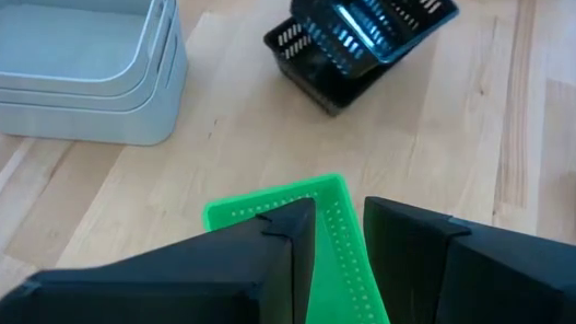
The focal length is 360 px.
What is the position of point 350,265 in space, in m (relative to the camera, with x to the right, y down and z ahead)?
(0.051, 0.085, 0.289)

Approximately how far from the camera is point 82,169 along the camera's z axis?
0.35 m

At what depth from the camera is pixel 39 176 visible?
350 mm

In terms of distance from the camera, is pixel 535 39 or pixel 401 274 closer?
pixel 401 274

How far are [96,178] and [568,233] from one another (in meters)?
0.48

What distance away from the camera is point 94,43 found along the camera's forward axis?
37.3 cm

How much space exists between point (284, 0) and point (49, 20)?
257 mm

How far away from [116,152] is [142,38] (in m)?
0.15

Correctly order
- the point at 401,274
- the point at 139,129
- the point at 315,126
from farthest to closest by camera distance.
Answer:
the point at 315,126, the point at 139,129, the point at 401,274

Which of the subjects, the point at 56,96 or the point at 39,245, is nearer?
the point at 56,96

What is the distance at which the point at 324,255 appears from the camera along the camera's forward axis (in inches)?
12.13

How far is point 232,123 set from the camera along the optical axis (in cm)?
37.9

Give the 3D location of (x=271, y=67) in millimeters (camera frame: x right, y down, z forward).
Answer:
(-18, -108, 405)

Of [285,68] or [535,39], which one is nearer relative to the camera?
[285,68]

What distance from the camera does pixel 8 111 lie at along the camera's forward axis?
30.1 centimetres

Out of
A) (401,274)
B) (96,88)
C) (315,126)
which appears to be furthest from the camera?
(315,126)

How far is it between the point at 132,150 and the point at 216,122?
0.09 metres

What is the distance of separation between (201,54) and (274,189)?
0.687ft

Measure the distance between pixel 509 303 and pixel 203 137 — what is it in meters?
0.35

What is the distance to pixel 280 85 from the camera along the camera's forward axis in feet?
1.30

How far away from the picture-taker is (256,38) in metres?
0.42

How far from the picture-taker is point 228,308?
0.04 m

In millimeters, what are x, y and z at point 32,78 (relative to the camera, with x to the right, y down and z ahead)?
(-176, -58, 249)
